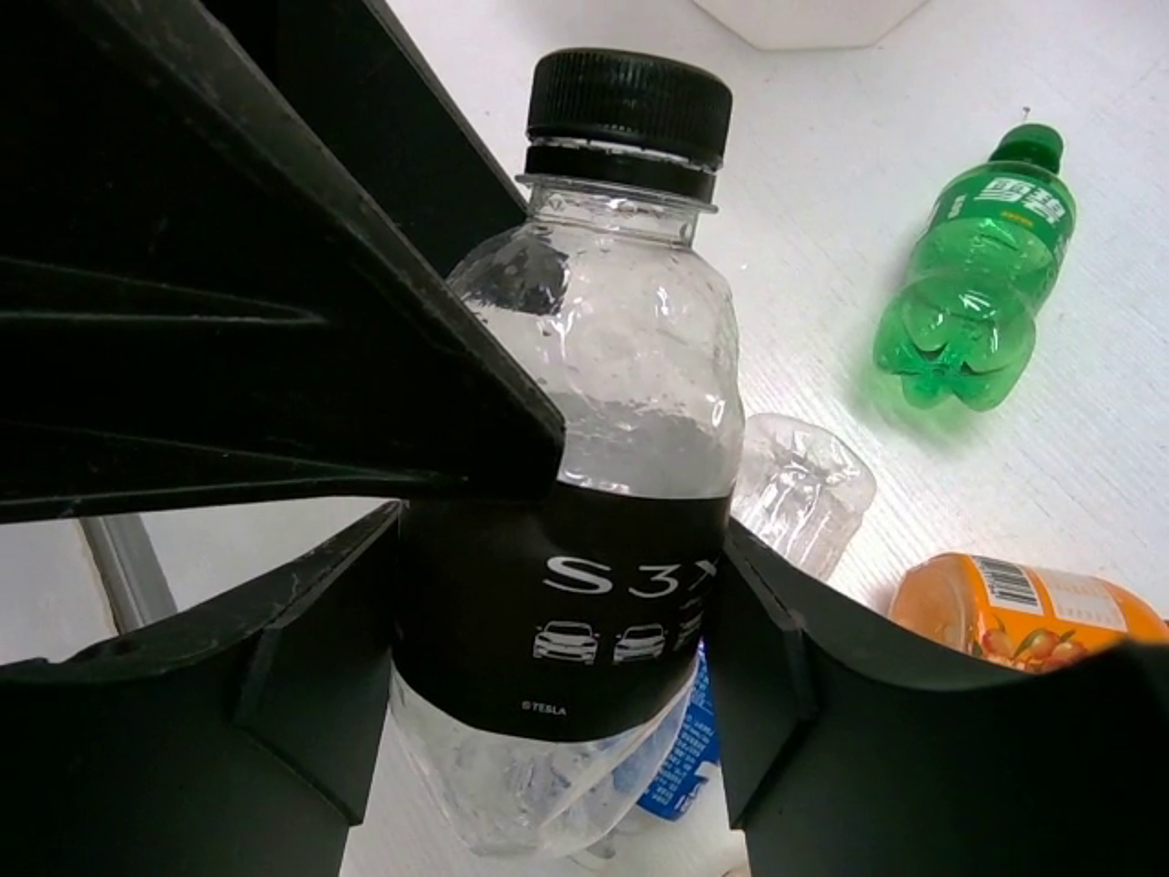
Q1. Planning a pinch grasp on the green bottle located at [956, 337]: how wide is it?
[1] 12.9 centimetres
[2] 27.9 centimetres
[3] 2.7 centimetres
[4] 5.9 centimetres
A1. [4] 5.9 centimetres

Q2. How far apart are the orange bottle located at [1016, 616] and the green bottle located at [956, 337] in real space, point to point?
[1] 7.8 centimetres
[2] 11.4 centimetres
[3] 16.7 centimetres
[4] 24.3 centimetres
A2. [2] 11.4 centimetres

